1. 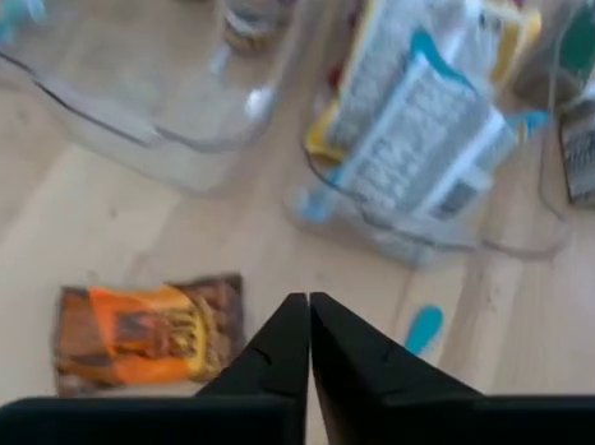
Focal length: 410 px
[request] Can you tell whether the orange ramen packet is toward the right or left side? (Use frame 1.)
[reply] left
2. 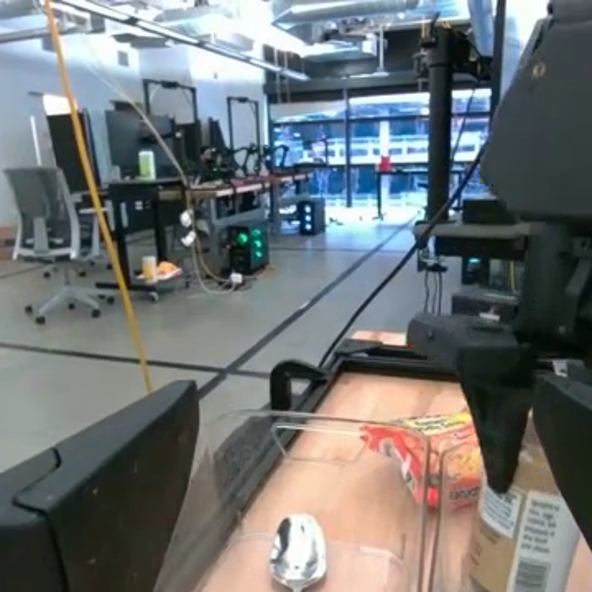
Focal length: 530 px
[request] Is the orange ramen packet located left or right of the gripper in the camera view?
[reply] right
